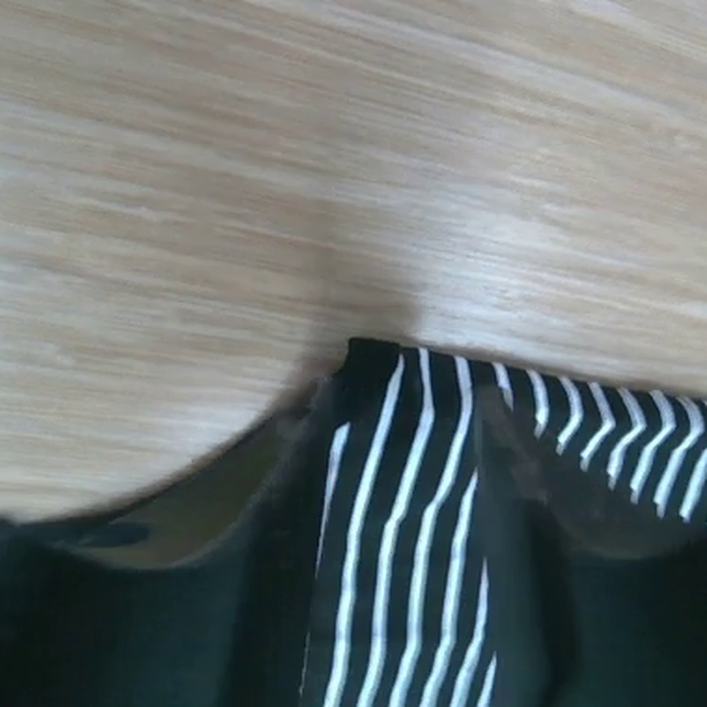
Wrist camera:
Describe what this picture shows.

A close-up from a gripper camera shows dark gripper fingers in front of a black fabric with white stripes, lying on a light wood-grain surface.

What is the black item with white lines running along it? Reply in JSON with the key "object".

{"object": "striped cloth"}

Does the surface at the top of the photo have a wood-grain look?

Yes, it has a light wood-grain look.

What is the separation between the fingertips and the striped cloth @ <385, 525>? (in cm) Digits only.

4.4

